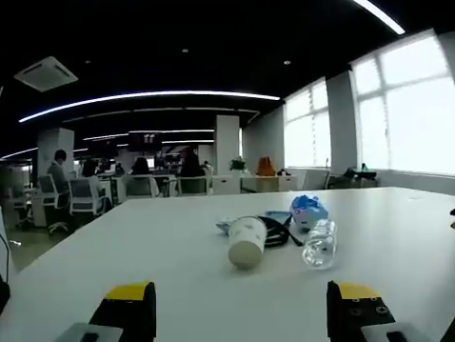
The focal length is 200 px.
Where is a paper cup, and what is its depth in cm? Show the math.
Location: (247, 230)
Edges: (229, 242), (264, 242)
Apparent size = 264 - 229 = 35 px
Actual size ≈ 5.5 cm
Depth = focal length × actual size / apparent size = 200 × 5.5 / 35 = 31.4 cm
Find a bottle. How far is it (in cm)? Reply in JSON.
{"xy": [320, 244], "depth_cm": 29.7}
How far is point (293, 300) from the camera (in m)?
0.227
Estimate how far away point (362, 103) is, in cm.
255.0
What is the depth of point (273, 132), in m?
5.490
